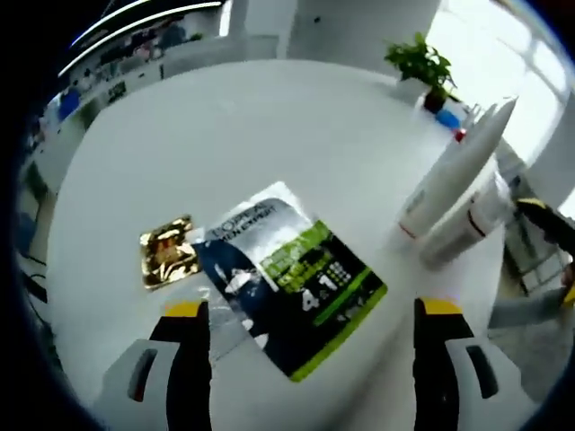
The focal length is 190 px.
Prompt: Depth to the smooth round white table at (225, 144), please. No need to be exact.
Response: 0.24 meters

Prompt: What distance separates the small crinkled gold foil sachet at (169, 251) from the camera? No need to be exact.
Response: 0.15 meters

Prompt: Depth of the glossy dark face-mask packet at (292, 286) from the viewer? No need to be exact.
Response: 0.15 meters

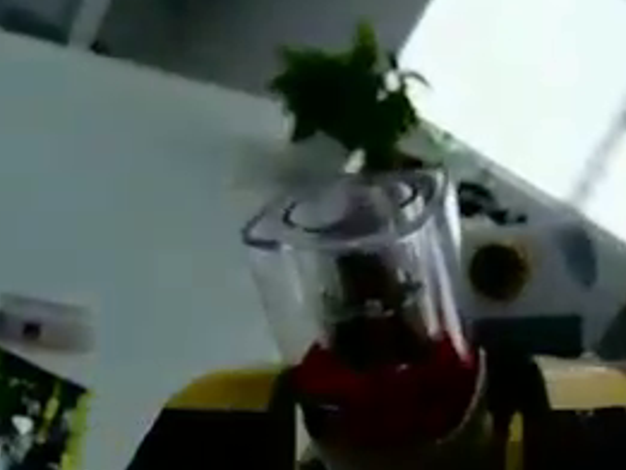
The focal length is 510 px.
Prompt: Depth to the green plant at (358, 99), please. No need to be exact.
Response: 1.06 meters

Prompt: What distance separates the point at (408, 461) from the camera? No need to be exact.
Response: 0.10 meters

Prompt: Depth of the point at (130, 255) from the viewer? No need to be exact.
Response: 0.58 meters

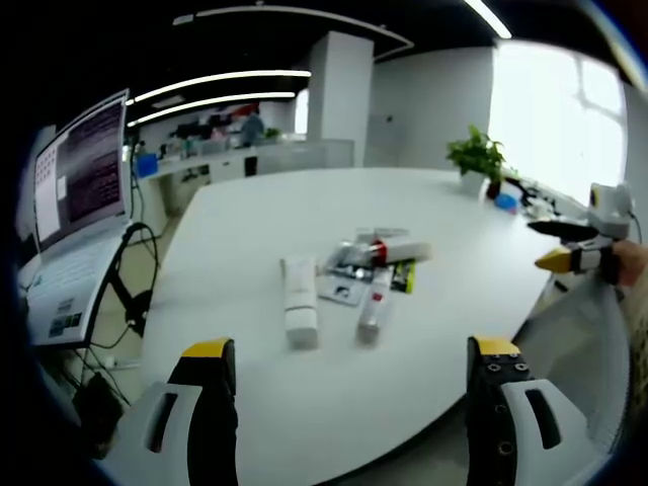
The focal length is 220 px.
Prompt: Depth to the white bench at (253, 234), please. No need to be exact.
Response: 0.48 meters

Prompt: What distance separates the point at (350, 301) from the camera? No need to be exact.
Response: 0.31 meters

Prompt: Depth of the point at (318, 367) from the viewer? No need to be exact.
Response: 0.22 meters

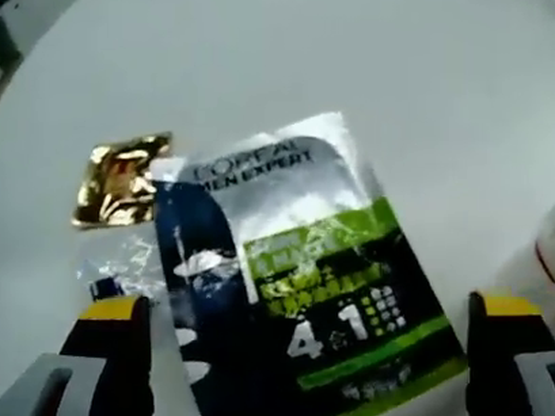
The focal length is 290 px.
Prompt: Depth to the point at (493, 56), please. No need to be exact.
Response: 0.20 meters

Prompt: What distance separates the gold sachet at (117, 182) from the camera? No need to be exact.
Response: 0.16 meters

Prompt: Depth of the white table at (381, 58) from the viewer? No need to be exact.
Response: 0.20 meters

